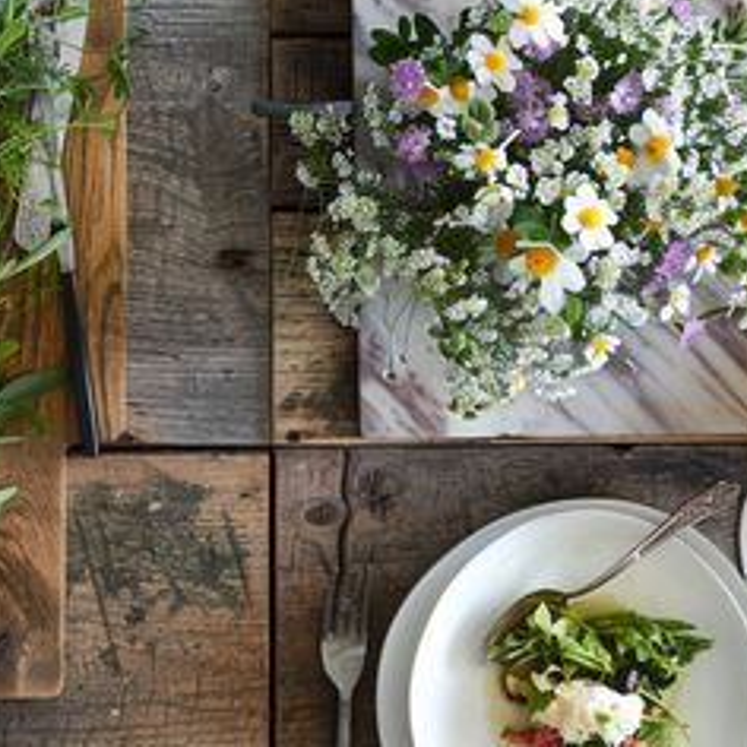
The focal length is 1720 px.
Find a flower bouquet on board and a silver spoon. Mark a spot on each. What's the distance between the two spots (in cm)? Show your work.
Flower bouquet on board: pixel (564, 169), depth ≈ 80.0 cm
Silver spoon: pixel (621, 564), depth ≈ 86.6 cm
Difference in the image plane ≈ 20.3 cm
Depth difference = 86.6 - 80.0 = 6.6 cm
Total distance = sqrt(difference in the image plane^2 + depth difference^2) = sqrt(20.3^2 + 6.6^2) = 21.3 cm
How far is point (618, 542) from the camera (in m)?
0.88
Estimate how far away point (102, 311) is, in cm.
88.7
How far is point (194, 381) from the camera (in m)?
0.91
